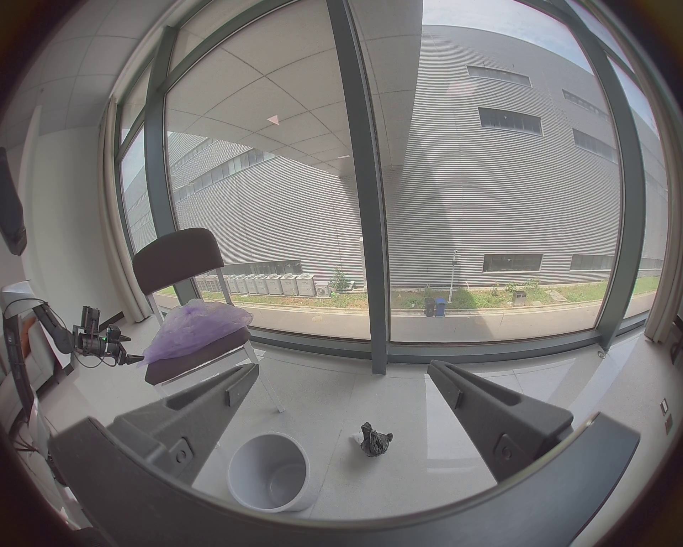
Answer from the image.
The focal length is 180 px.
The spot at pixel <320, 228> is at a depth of 805 millimeters.
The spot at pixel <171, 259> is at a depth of 597 millimeters.
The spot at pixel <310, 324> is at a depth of 1034 millimeters.
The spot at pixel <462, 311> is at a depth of 727 millimeters.
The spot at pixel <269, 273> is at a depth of 994 millimeters.
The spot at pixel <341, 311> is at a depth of 933 millimeters.
